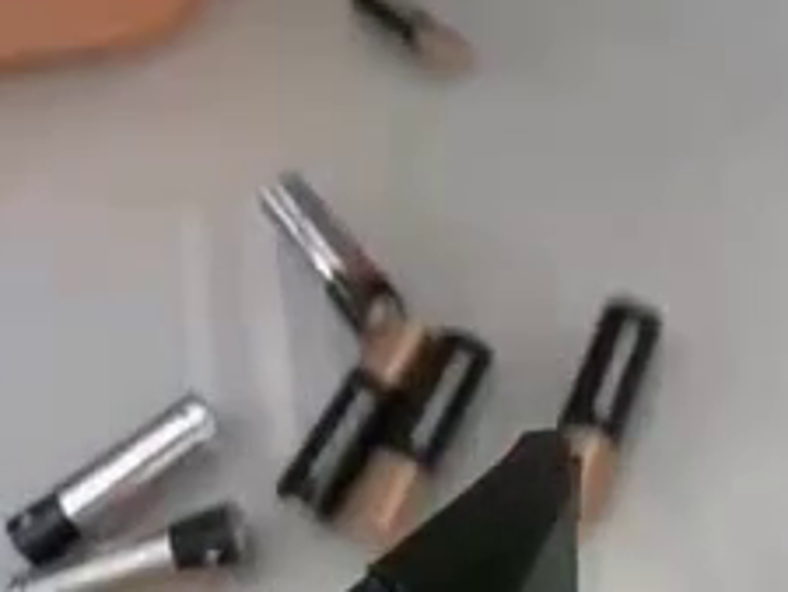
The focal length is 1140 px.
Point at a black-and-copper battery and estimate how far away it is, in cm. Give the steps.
Pixel: (443, 387)
Edge pixels: (365, 541), (469, 334)
Apparent size = sqrt((469 - 365)^2 + (541 - 334)^2) = 232 px
Physical size: about 4.9 cm
Depth = focal length * physical size / apparent size = 1140 * 4.9 / 232 = 24.1 cm
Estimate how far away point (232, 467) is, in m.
0.258
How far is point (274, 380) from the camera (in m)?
0.269
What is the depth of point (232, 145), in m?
0.311
